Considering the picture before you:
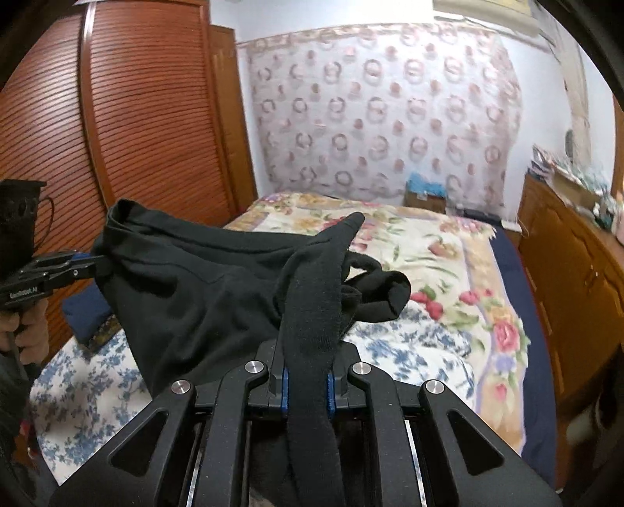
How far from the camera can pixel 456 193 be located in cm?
161.3

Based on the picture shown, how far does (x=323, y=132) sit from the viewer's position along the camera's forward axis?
1.83m

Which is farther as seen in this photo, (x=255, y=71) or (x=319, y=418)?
(x=255, y=71)

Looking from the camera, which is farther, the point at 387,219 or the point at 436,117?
the point at 436,117

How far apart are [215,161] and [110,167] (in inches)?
24.29

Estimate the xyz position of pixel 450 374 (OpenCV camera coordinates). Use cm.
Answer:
(17.9, 14.3, 23.3)

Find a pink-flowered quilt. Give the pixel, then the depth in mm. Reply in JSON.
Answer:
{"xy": [441, 250], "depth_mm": 910}

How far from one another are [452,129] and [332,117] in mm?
980

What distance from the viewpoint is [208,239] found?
16.9 cm

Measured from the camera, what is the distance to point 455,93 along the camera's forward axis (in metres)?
1.19

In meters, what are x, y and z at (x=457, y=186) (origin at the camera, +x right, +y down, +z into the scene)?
(1.210, -0.578, 1.581)

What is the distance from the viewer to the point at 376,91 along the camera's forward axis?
146.5 cm

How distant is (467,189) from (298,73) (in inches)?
66.68

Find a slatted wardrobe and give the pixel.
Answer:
(98, 117)

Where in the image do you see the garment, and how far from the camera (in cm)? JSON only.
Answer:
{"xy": [203, 289], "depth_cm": 13.6}

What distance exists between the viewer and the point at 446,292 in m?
0.70

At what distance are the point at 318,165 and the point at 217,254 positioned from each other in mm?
2048

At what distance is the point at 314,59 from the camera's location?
1.47m

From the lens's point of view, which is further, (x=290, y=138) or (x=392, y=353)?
(x=290, y=138)

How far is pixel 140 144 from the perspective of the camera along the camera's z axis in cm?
75.1
